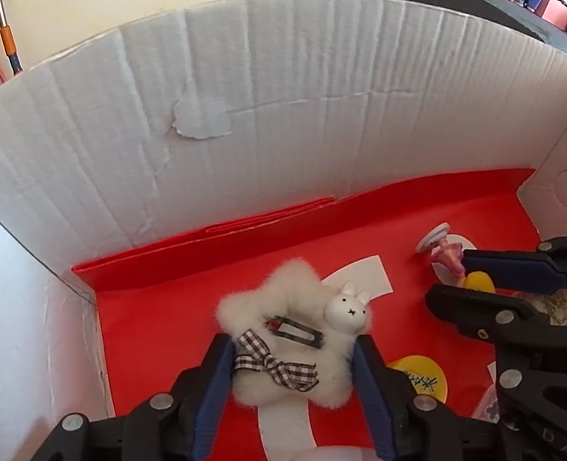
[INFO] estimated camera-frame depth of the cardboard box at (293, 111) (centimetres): 10
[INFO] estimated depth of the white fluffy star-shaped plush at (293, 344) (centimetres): 11
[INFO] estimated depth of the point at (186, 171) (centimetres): 10
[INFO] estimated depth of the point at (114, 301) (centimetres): 13
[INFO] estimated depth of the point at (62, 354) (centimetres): 9
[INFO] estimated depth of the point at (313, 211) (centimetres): 13
